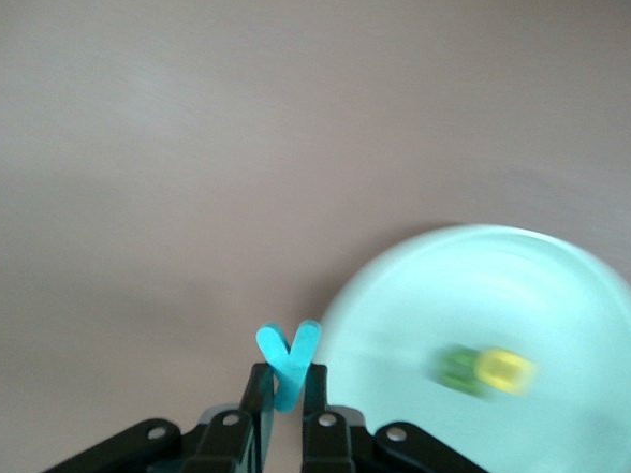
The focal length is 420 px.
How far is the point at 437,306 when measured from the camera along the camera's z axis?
248mm

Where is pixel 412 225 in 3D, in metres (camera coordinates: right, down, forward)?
(0.060, -0.007, 0.255)

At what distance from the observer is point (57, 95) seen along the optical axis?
0.255m

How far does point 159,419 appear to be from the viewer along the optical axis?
117 millimetres

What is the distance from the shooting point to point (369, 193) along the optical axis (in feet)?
0.836

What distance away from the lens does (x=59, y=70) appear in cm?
25.4

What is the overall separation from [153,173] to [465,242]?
19.2cm

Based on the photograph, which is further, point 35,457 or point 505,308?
point 35,457

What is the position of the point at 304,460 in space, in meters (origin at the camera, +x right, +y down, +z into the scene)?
(-0.003, 0.052, 0.096)

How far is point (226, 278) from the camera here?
0.260 meters

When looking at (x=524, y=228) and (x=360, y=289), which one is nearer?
(x=360, y=289)

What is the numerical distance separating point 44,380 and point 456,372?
26.1 cm

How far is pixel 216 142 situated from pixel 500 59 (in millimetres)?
180

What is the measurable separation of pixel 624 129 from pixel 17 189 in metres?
0.376

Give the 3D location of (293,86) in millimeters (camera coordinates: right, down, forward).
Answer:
(-13, -91, 252)

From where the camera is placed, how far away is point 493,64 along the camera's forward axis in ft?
0.817

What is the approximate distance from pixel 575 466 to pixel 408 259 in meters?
0.166

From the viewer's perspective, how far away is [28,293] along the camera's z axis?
0.263 meters

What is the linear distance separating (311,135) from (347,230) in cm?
6.2

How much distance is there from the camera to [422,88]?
0.251 meters

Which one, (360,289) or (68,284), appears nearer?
(360,289)
